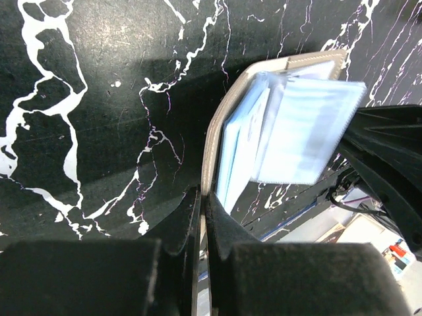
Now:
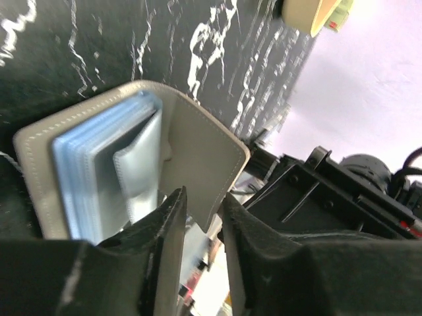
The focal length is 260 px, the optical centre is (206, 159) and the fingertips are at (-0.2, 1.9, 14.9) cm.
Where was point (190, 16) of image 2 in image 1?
[319, 33]
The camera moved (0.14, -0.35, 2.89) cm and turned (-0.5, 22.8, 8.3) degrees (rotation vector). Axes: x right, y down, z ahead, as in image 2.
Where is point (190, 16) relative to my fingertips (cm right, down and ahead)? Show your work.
In image 1: (319, 33)
Lens distortion: small
Without the rotation = (319, 33) rotated by (0.5, -22.8, -8.3) degrees = (192, 32)
Parallax in y = 32 - 16 = 16 px
Pixels from centre = 32 - 159 = -127 px
Depth = (focal length * move down - pixels from centre * move ahead) / parallax = (260 * (-0.35) - (-127) * 2.89) / 16 = (-91 - (-367.03)) / 16 = 276.03 / 16 = 17.3 cm
Right of the camera = (x - centre x) * depth / focal length = (190 - 206) * 17.3 / 260 = -1.1 cm
Down from the camera = (y - centre y) * depth / focal length = (16 - 159) * 17.3 / 260 = -9.5 cm
Offset = (right, down, depth) - fingertips = (-1.1, -9.5, 17.3) - (-0.2, 1.9, 14.9) = (-0.9, -11.4, 2.4) cm
Between the fingers? no
